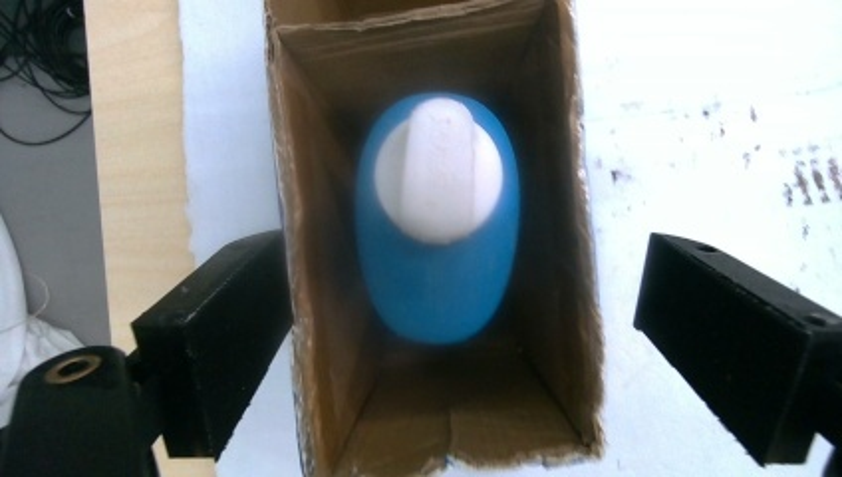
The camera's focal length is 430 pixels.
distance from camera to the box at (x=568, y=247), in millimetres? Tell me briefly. Measured from the camera, the box at (x=568, y=247) is 142 mm away.
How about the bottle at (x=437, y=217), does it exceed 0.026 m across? yes
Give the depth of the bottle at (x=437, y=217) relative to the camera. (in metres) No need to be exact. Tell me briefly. The bottle at (x=437, y=217) is at a depth of 0.10 m.
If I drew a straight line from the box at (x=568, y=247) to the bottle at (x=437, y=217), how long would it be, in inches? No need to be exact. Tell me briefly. Between the box at (x=568, y=247) and the bottle at (x=437, y=217), the distance is 2 in.
